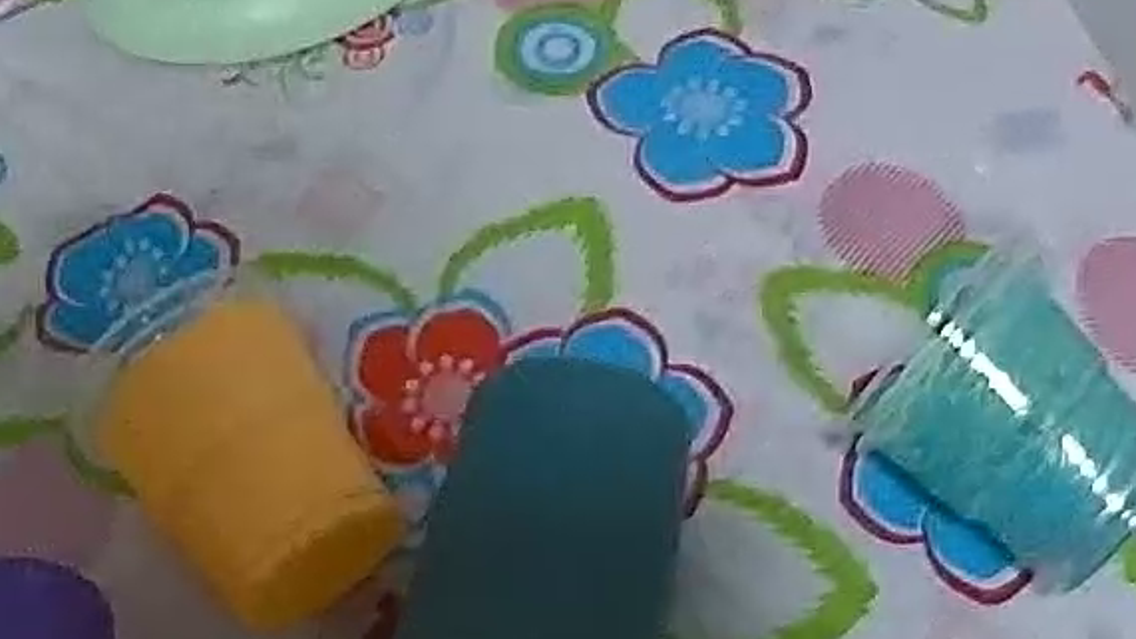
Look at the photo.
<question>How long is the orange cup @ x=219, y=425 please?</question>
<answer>8.7 cm</answer>
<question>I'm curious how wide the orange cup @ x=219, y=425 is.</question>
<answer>6.0 cm</answer>
